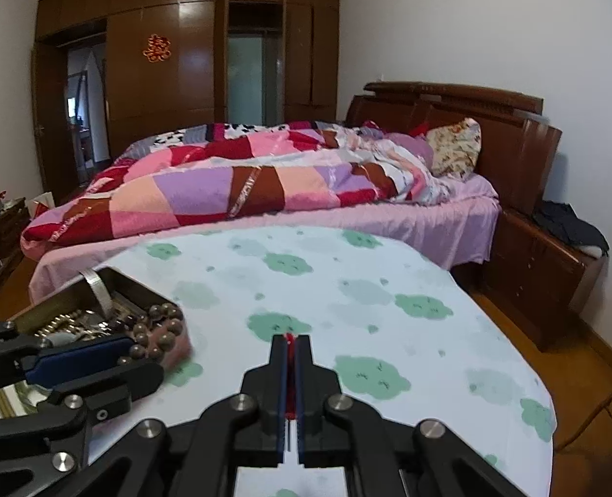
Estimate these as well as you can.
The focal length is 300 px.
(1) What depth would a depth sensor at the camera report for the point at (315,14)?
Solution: about 269.4 cm
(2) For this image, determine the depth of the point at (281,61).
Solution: about 280.4 cm
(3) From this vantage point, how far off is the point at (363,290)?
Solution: about 35.4 cm
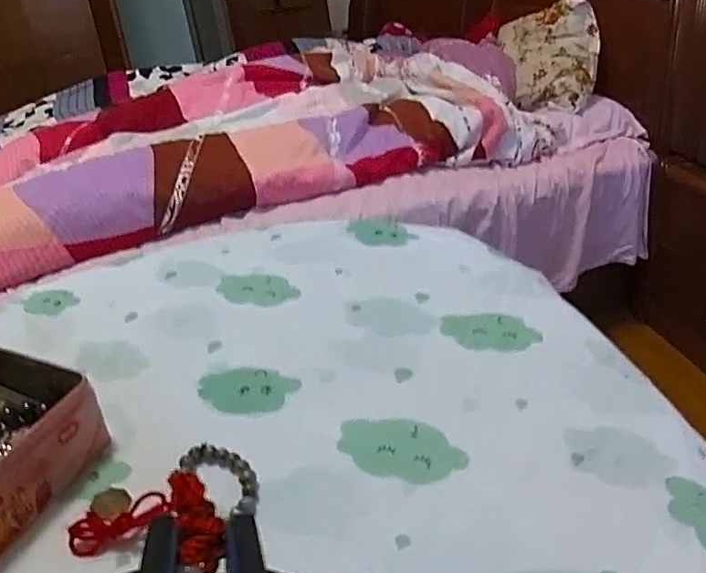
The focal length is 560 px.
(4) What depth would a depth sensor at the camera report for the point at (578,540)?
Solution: about 23.0 cm
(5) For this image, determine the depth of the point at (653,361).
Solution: about 132.6 cm
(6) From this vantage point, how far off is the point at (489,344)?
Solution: about 36.5 cm
